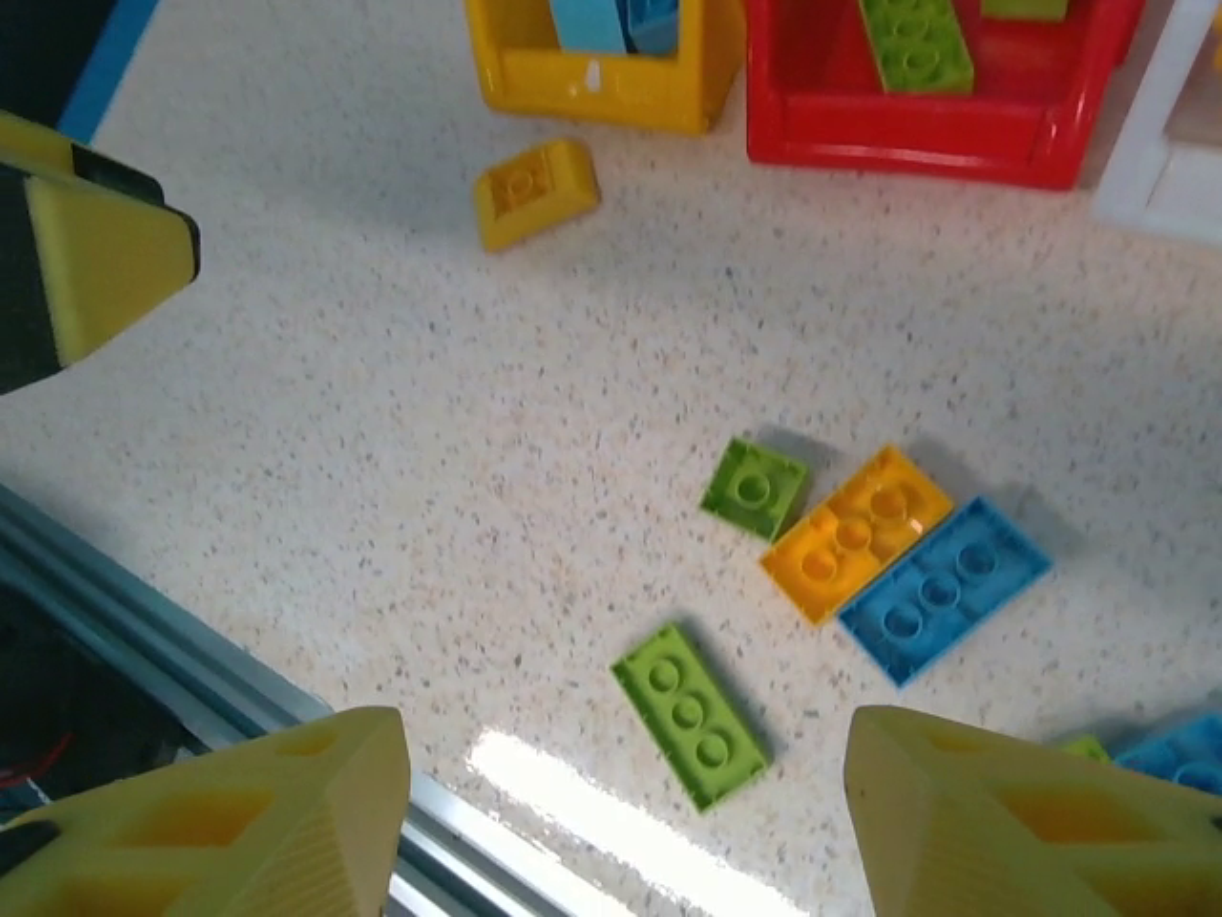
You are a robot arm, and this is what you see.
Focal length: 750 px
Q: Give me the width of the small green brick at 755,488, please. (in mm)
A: Around 34mm across.
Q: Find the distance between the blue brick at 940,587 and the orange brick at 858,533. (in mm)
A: My estimate is 32mm.
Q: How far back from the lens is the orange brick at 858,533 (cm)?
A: The camera is 26.2cm from the orange brick at 858,533.
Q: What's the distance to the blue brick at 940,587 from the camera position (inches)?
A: Estimated at 9.8in.
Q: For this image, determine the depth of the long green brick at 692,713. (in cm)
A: The long green brick at 692,713 sits about 28.2cm away.
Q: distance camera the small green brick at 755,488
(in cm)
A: 28.2cm or so.
